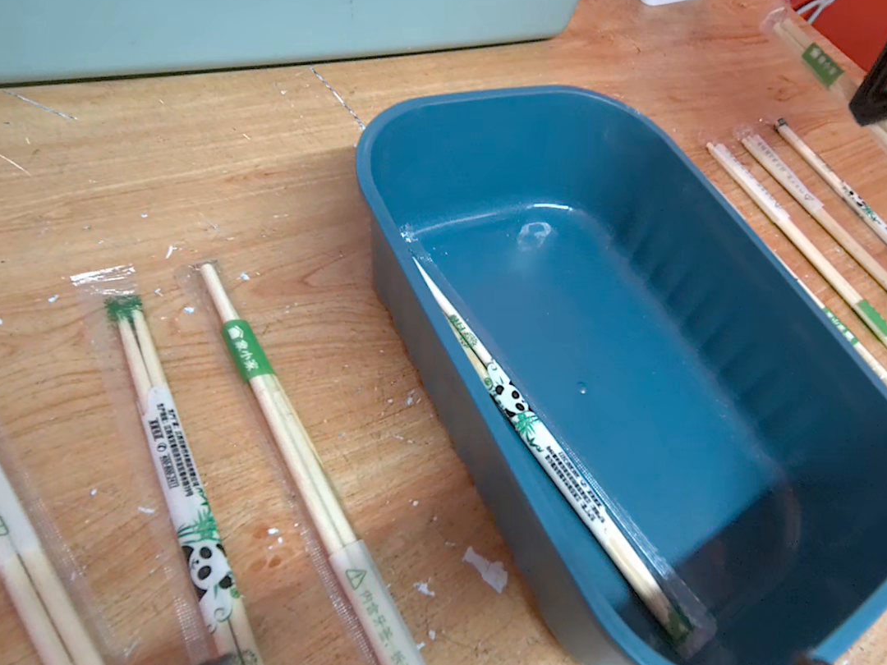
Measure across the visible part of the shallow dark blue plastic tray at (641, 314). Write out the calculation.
Physical span ~ 23.8 cm
Edges: (383, 113), (840, 653)
Span in pixels = sqrt((840 - 383)**2 + (653 - 113)**2) = 707 px
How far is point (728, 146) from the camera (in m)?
0.420
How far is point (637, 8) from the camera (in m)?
0.497
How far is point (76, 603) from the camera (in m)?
0.168
